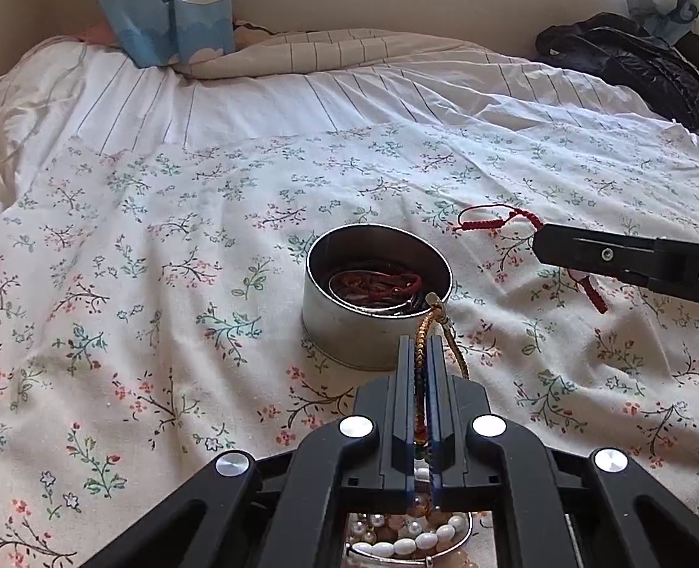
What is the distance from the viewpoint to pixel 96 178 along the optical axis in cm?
45.6

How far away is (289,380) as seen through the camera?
233 mm

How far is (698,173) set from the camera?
1.540 ft

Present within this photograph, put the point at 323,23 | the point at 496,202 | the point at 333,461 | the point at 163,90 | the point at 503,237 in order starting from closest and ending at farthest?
the point at 333,461, the point at 503,237, the point at 496,202, the point at 163,90, the point at 323,23

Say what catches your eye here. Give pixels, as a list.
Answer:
- red cord [493,219]
- gold braided bracelet [448,331]
- round metal tin [377,306]

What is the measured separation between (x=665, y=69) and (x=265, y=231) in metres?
1.050

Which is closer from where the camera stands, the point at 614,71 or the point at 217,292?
the point at 217,292

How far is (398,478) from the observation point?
0.070m

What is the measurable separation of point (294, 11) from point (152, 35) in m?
0.396

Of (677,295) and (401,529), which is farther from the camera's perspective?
(401,529)

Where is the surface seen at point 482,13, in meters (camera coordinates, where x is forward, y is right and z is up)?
(0.931, 0.369, 0.801)

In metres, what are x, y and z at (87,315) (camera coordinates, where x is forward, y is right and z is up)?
(0.251, -0.198, -0.028)

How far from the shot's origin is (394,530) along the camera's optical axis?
16.1 centimetres

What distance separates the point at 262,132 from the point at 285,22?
55.8cm

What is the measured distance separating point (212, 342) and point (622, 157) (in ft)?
2.054

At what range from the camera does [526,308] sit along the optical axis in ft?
0.931

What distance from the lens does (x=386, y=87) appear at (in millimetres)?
702

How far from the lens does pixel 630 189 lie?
1.280ft
